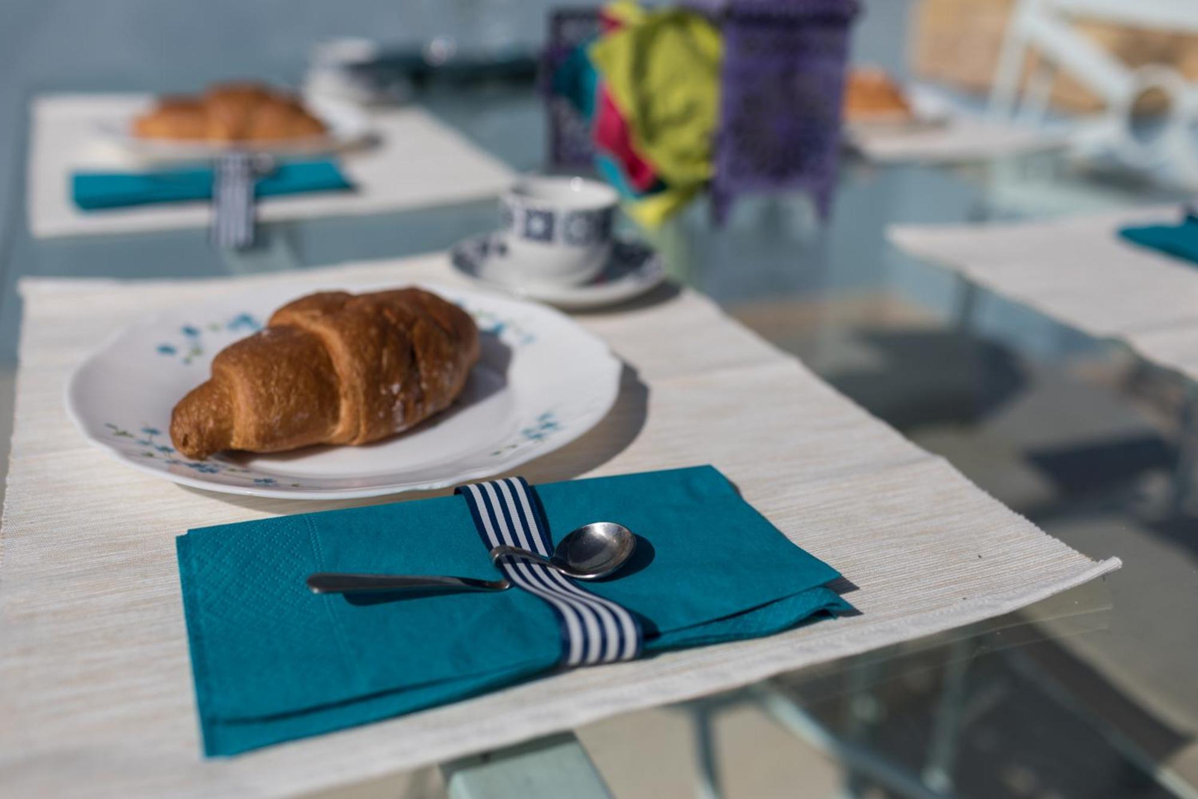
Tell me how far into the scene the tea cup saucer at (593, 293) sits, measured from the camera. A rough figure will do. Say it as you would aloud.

thirty-two inches

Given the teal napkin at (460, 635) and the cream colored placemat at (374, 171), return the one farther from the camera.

the cream colored placemat

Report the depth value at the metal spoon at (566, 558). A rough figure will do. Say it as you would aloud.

twenty-three inches

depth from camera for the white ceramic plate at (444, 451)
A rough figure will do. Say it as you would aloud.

twenty-six inches

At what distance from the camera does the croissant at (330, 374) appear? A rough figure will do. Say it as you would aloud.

twenty-six inches

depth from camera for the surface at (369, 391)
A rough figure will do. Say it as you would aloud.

twenty-six inches

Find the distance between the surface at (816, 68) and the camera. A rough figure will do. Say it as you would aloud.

thirty-nine inches

